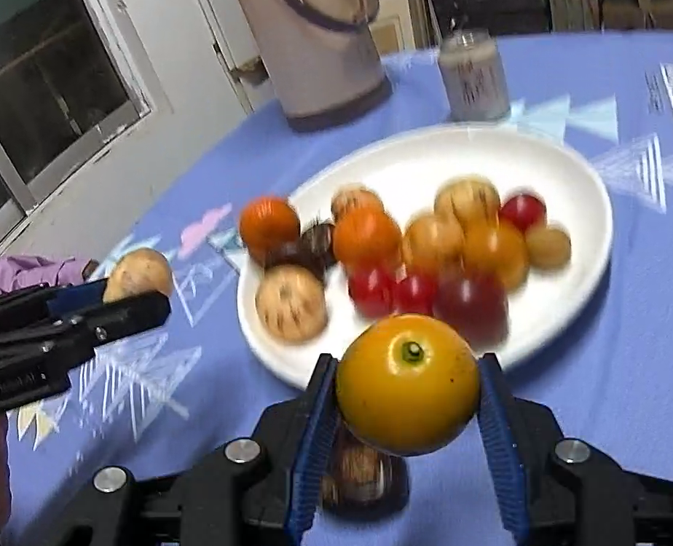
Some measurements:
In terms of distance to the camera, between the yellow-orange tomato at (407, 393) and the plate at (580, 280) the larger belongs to the plate.
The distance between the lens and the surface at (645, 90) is 37 cm.
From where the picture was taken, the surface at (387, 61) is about 69 cm away.
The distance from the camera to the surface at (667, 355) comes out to 18 cm.
